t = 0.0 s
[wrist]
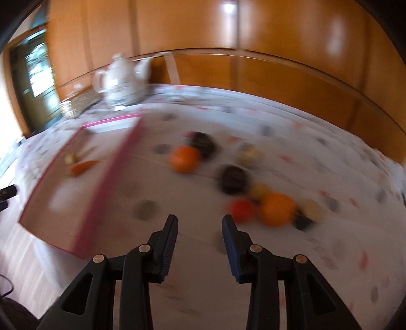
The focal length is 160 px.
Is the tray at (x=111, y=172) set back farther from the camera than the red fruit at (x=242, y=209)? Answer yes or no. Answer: yes
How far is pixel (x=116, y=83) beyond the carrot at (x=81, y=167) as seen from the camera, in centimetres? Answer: approx. 14.3 cm
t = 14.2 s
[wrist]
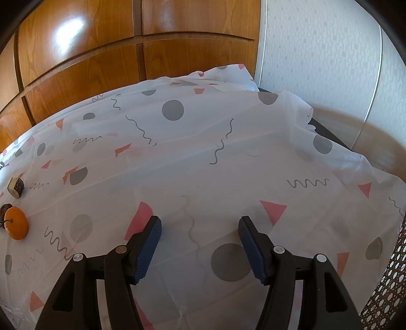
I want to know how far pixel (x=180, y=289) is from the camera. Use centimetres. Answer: approx. 8.5 cm
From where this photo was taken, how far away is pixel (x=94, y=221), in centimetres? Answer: approx. 11.8 cm
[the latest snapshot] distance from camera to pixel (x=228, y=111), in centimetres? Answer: approx. 19.4 cm
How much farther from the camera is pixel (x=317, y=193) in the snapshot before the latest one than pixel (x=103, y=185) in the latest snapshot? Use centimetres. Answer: 4.9 cm
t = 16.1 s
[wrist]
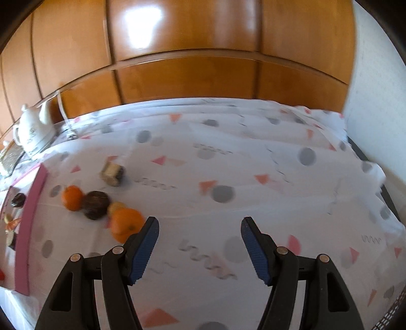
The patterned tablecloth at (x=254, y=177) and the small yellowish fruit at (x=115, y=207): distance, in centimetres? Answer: approx. 19.3 cm
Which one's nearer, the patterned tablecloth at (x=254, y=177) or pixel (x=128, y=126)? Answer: the patterned tablecloth at (x=254, y=177)
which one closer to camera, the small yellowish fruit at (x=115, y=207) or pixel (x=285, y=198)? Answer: the small yellowish fruit at (x=115, y=207)
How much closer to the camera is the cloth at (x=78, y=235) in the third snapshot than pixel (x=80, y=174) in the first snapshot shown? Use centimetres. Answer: 7.4 cm
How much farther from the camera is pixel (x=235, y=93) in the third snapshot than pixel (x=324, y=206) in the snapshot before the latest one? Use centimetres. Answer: 25.1 cm
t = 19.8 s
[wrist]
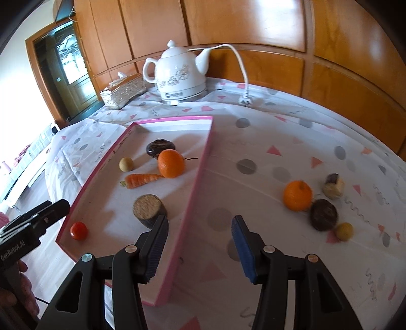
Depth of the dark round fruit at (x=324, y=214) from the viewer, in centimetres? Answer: approx. 13.9 cm
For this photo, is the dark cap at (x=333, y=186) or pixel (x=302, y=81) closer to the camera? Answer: the dark cap at (x=333, y=186)
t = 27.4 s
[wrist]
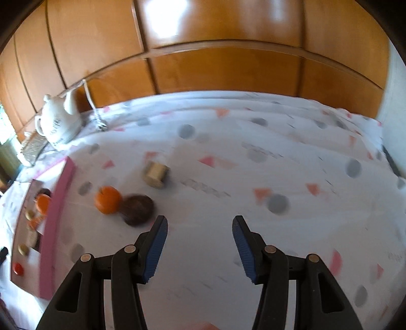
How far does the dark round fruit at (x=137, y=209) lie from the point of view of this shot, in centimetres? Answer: approx. 16.9 cm
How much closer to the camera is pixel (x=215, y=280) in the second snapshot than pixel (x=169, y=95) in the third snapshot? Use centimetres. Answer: 29.2 cm
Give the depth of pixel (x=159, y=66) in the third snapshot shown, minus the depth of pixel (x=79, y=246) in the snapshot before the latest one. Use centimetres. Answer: 15.4 cm
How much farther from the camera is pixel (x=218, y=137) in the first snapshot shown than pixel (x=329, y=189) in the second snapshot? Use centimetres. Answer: 14.6 cm
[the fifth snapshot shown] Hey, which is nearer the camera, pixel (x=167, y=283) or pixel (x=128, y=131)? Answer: pixel (x=167, y=283)
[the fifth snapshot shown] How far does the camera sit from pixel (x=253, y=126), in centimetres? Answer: approx. 25.9 cm
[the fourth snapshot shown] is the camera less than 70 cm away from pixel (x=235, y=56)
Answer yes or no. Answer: yes
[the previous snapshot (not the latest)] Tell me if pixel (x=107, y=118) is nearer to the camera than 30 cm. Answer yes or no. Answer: no
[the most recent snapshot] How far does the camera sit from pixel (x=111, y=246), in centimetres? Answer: approx. 15.8 cm
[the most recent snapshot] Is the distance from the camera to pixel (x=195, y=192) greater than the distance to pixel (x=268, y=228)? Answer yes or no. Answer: yes
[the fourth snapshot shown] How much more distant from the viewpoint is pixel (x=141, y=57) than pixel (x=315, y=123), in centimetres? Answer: approx. 31.6 cm
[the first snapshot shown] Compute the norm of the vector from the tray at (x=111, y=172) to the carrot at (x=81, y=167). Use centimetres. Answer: approx. 8.9 cm
